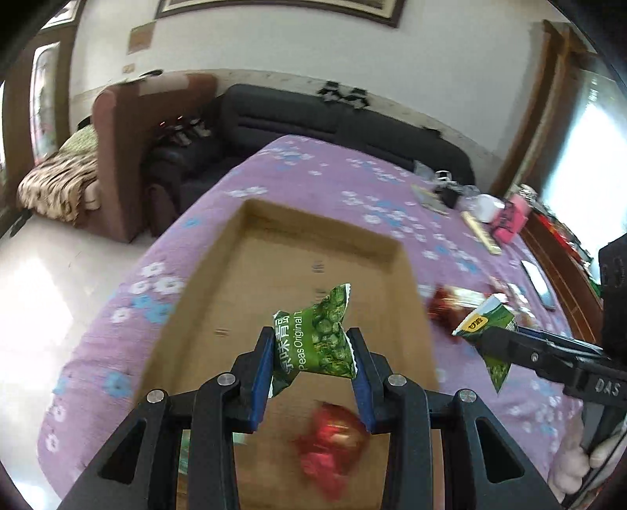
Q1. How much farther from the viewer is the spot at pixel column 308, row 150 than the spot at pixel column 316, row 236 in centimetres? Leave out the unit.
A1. 29.6

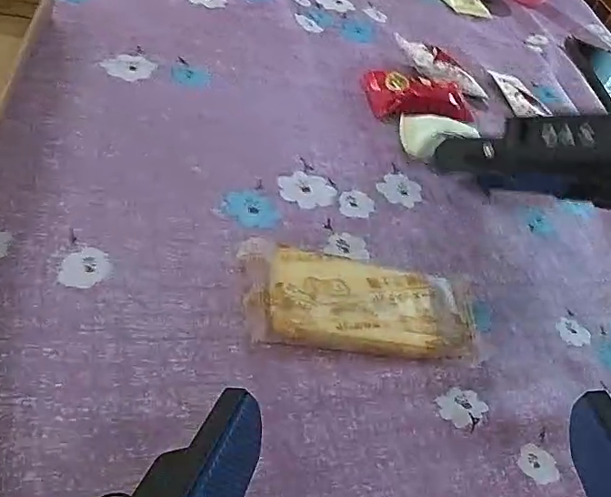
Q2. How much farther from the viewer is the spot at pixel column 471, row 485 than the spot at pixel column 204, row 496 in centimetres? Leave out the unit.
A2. 8.9

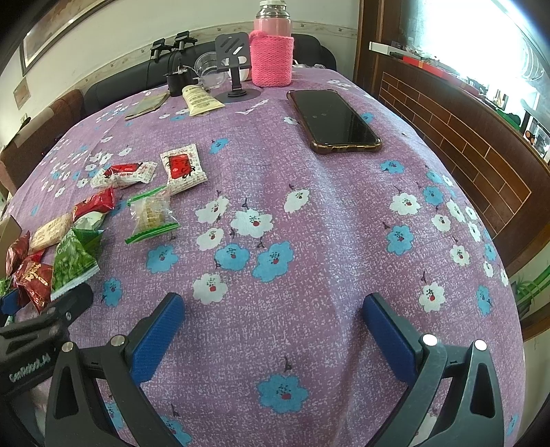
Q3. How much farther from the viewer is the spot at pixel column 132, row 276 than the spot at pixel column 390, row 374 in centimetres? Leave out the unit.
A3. 4.4

